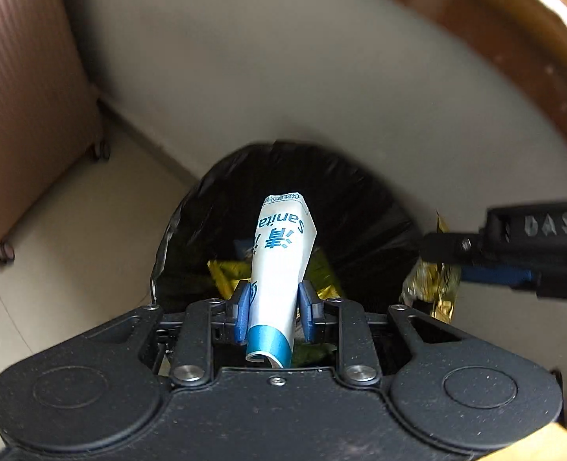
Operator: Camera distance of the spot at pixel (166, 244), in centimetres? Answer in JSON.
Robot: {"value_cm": 24.9}
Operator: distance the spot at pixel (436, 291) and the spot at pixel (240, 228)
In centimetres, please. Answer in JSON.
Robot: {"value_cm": 28.2}
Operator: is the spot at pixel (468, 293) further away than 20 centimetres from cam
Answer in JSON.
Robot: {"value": true}
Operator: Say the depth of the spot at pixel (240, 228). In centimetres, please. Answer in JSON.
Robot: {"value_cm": 39.5}
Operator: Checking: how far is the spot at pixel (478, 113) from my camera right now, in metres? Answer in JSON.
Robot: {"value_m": 0.196}
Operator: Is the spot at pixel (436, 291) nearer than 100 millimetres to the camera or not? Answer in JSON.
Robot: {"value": false}
